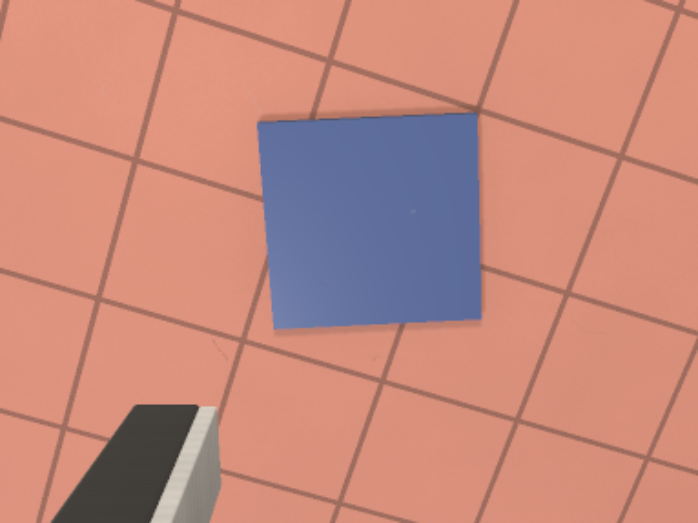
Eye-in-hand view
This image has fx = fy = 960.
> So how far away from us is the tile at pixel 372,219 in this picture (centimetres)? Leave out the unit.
22.1
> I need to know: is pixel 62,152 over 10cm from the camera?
yes
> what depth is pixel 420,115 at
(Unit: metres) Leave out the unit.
0.214
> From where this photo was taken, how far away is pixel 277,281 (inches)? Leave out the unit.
8.9
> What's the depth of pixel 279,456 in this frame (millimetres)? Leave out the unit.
244
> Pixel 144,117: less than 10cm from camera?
no
